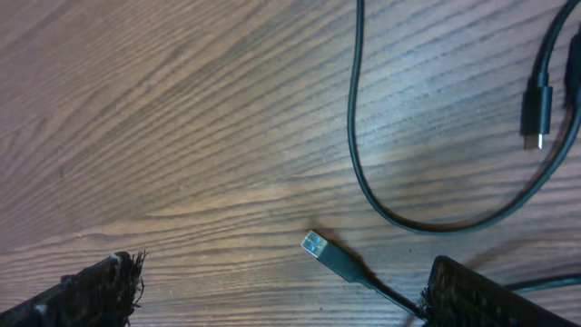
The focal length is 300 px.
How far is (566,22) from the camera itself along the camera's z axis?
141 millimetres

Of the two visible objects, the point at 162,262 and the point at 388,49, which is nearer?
the point at 388,49

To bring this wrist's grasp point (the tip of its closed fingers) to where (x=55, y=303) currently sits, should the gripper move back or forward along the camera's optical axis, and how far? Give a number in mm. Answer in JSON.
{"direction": "back", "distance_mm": 32}

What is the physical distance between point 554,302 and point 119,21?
0.353 metres

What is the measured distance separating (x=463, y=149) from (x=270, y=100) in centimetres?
12.1

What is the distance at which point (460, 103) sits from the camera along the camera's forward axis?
0.521ft

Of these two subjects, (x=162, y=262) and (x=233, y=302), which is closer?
(x=233, y=302)

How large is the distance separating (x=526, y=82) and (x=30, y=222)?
1.444 feet

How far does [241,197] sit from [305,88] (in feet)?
0.289

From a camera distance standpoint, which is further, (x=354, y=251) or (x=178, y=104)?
(x=178, y=104)

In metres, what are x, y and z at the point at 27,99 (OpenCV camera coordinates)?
(-0.270, -0.065, 0.302)

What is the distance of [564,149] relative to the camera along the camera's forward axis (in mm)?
142

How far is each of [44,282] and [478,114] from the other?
0.416 meters

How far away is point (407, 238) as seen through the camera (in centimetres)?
17.2

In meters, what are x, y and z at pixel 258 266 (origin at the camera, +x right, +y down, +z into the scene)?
(-0.021, 0.075, 0.210)

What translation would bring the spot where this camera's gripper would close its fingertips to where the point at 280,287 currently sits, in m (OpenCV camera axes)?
(-0.005, 0.052, 0.109)

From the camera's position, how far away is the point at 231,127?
213mm

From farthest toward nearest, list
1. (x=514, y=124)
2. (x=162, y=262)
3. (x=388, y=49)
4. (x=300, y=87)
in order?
(x=162, y=262)
(x=300, y=87)
(x=388, y=49)
(x=514, y=124)

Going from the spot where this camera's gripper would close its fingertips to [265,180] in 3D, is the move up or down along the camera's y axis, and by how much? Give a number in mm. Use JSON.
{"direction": "up", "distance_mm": 22}

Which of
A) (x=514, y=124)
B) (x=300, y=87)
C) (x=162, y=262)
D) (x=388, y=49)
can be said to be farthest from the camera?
(x=162, y=262)

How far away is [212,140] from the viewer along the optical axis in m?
0.219

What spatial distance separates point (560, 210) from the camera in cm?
14.5

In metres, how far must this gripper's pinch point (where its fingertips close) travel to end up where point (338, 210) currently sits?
0.097

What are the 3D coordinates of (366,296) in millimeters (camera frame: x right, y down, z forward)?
(49, 84, 183)

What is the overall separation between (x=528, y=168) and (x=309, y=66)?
5.25 inches

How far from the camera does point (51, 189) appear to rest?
11.60 inches

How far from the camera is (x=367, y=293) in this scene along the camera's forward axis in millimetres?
182
